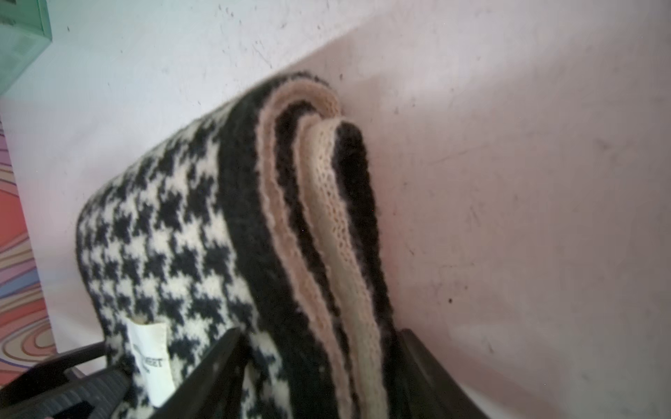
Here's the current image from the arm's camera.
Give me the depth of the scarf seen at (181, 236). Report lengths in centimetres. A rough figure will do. 9 centimetres.
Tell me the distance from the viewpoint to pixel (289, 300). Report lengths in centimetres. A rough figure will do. 7 centimetres.
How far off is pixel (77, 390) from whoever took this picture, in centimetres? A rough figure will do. 14 centimetres.
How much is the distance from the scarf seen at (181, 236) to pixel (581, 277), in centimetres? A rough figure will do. 14 centimetres.
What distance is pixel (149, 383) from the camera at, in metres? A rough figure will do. 0.13 metres.
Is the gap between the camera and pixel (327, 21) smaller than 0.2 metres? Yes.
